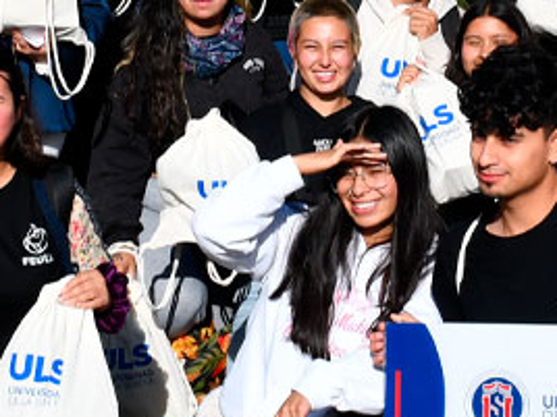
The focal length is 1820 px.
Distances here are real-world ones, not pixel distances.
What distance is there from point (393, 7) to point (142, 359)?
1.57 meters

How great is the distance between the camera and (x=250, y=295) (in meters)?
5.61

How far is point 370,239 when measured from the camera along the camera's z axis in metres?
4.81

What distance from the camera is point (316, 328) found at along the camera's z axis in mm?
4732

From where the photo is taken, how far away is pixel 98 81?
6322mm

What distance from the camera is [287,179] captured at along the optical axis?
4.93 metres

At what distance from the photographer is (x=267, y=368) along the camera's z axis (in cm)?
477

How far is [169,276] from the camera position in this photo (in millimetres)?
6302

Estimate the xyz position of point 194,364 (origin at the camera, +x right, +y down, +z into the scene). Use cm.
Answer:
(-28, 52, 624)

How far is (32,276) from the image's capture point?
5.11 metres

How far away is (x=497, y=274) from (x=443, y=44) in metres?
1.81

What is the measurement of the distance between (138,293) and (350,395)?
111cm

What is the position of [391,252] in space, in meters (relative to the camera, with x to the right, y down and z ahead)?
(0.29, 0.11, 4.70)

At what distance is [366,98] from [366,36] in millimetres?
257

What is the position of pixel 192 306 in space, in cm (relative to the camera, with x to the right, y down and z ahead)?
(-29, 33, 632)

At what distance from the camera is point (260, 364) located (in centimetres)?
479
